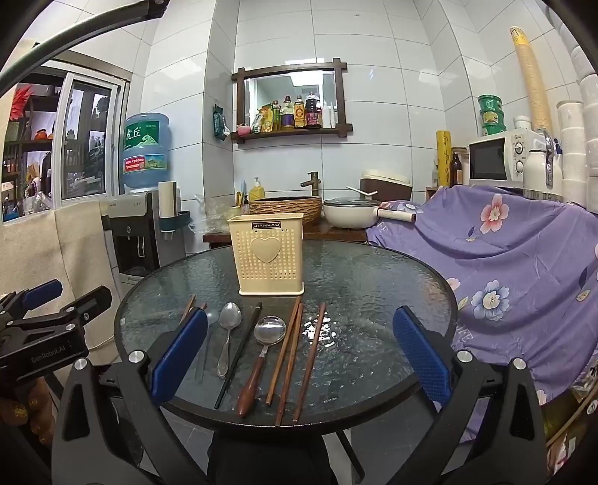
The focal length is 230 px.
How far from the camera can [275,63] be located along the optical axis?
125.6 centimetres

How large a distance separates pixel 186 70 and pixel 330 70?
92.6 centimetres

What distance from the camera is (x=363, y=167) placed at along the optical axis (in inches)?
54.03

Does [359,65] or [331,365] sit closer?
[331,365]

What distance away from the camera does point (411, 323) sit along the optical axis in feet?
0.297

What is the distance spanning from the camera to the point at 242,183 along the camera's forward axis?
143.9 centimetres

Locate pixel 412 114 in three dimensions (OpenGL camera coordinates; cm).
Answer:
(75.6, 84.8, -123.5)

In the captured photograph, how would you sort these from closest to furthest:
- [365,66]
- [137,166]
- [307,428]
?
[307,428] < [137,166] < [365,66]

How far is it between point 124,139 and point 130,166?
0.579 ft

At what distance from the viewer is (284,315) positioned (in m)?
0.386

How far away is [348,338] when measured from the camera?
0.311 m

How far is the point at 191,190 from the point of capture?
1123 mm

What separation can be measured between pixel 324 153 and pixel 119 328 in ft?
4.548

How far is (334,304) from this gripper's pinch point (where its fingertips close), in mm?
302

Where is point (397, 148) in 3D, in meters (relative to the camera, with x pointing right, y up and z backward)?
(0.636, 0.602, -1.312)

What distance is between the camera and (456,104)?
1.011 m

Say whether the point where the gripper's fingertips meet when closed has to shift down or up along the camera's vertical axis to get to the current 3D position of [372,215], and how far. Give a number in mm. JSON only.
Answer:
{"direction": "up", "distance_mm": 156}

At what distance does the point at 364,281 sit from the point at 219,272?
0.378 metres

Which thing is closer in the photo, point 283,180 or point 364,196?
point 364,196

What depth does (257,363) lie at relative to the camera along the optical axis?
261 mm

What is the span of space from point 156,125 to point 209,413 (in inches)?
47.44

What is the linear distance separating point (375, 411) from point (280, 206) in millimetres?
949

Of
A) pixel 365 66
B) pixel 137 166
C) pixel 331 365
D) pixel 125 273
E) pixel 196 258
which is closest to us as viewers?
pixel 331 365

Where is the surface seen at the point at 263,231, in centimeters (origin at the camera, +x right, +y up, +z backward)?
(-6.6, 1.8, -42.5)

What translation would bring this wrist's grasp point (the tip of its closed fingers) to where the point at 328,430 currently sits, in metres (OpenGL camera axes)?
(0.029, -0.155, -0.044)

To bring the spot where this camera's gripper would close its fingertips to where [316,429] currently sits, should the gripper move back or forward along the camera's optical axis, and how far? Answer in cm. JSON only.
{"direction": "forward", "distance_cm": 4.1}
